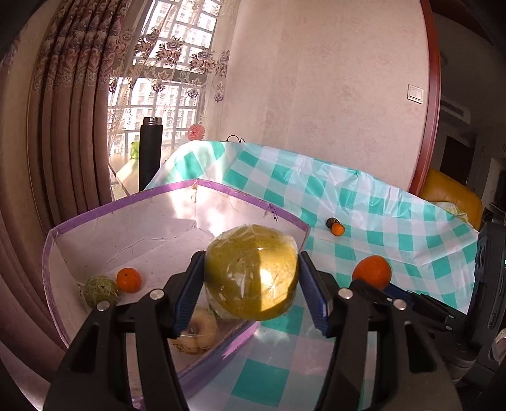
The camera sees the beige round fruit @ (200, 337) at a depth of 17.8 centimeters.
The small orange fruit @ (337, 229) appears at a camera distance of 48.5 centimeters.
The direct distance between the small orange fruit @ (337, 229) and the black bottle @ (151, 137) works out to 55.3 centimeters.
